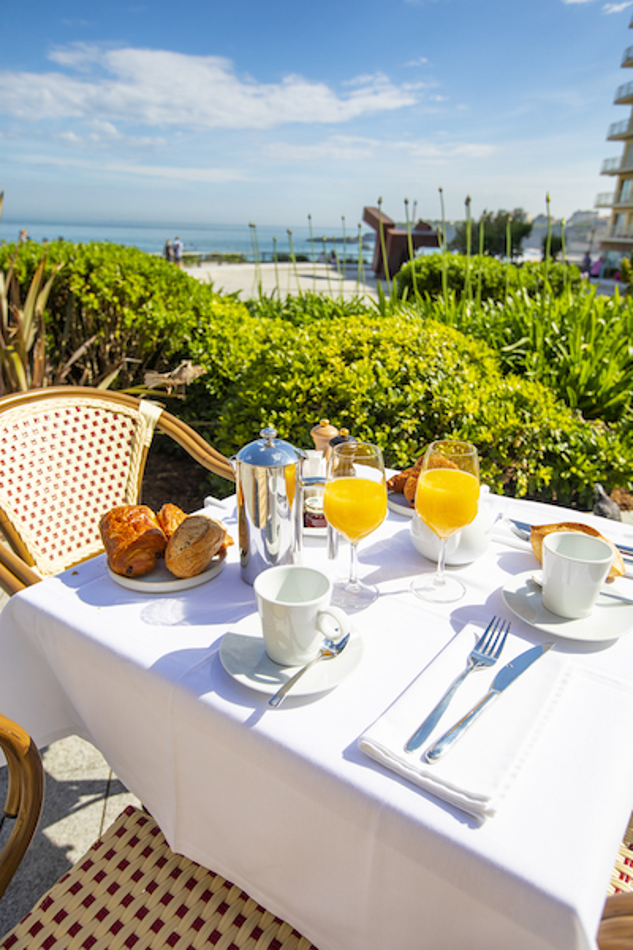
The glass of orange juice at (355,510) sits 30.6 inches from the camera.
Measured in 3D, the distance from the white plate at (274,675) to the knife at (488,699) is 7.7 inches.
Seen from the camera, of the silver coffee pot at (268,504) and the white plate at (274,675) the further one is the silver coffee pot.
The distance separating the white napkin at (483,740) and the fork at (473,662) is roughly 3.8 inches.
